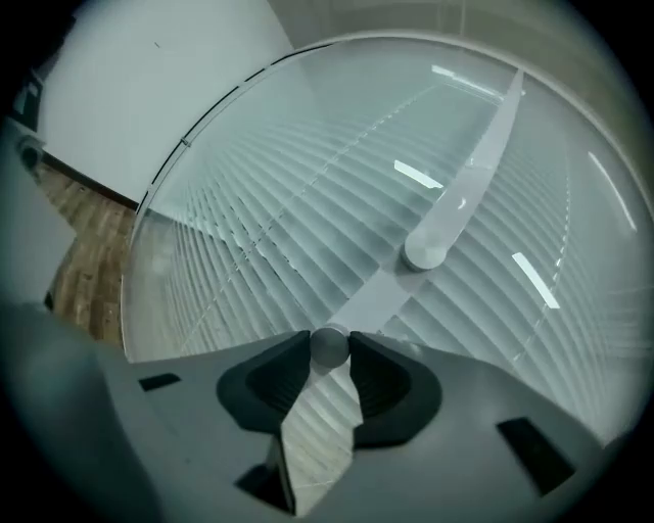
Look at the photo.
From the viewpoint of this photo, the spot at (321, 360) is 102 millimetres away.
